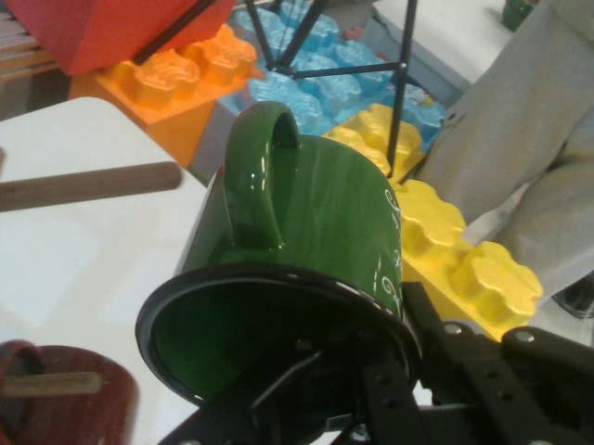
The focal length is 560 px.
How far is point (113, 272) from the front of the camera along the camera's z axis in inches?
19.35

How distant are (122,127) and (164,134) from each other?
0.763ft

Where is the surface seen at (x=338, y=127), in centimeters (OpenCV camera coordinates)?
(6.9, -16.2, 96.2)

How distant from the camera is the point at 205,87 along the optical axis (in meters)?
0.915

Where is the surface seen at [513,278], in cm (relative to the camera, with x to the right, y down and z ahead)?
(33.1, 8.8, 86.9)

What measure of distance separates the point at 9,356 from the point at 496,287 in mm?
709

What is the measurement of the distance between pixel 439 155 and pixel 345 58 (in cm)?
32.1

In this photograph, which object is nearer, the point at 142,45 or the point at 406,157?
the point at 142,45

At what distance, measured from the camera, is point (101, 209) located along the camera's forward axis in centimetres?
53.0

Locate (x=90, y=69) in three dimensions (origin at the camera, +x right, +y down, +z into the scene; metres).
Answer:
(-0.276, -0.203, 0.751)

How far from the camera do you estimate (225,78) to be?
940 mm

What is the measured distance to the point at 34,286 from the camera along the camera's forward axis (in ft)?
1.484

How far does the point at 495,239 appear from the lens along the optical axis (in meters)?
1.013

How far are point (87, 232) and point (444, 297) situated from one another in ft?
1.763

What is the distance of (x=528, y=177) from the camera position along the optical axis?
37.50 inches

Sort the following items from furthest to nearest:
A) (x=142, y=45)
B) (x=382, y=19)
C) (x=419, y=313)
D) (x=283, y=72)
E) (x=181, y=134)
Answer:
(x=382, y=19)
(x=283, y=72)
(x=181, y=134)
(x=142, y=45)
(x=419, y=313)

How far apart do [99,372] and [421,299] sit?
21.1cm

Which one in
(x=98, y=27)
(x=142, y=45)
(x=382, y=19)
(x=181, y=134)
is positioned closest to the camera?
(x=98, y=27)

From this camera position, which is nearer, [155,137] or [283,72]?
[155,137]

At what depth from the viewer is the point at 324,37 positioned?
1199 mm

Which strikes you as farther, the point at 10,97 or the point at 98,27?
the point at 10,97

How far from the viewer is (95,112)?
0.617 m

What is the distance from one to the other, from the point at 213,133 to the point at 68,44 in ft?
0.965
